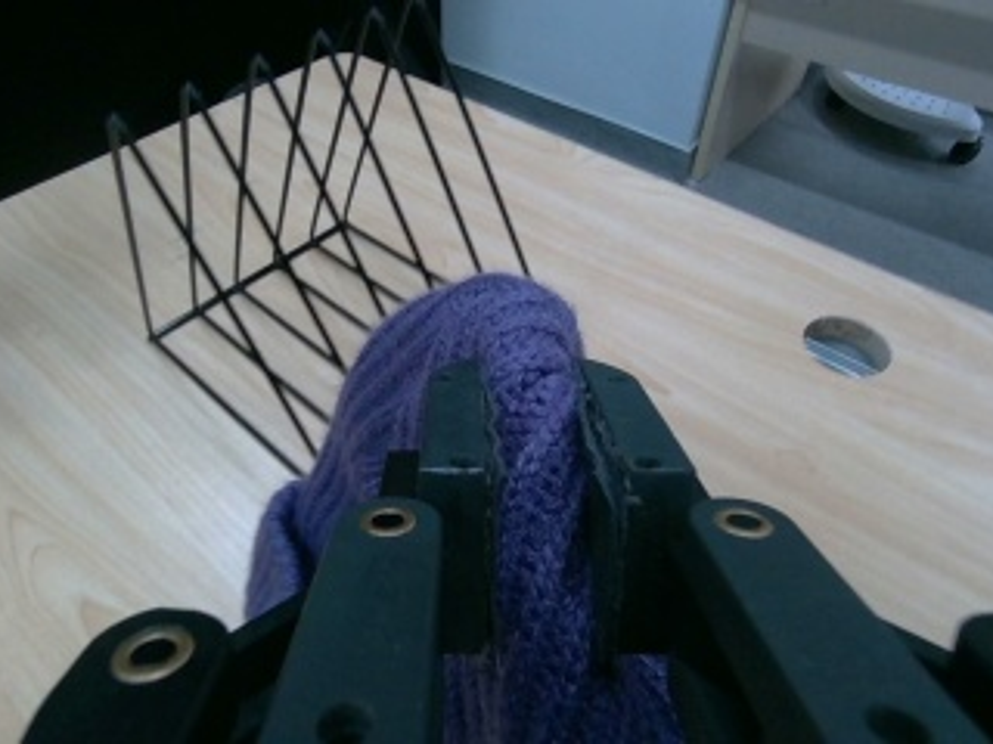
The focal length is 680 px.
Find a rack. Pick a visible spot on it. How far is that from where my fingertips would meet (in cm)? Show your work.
Where the fingertips would meet: at (523, 423), depth ≈ 11.2 cm
Rack: at (299, 224), depth ≈ 49.0 cm
Ahead = object depth − fingertip depth = 49.0 − 11.2 = 37.8 cm
Right of the fingertips ≈ -13.3 cm
Down from the fingertips ≈ -11.7 cm
Distance = √(ahead² + right² + down²) = √(37.8² + (-13.3)² + (-11.7)²) = 41.7 cm
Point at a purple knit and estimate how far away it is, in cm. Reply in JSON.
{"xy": [529, 692], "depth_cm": 8.5}
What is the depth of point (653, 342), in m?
0.407
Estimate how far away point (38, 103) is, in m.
1.385
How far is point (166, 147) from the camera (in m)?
0.565
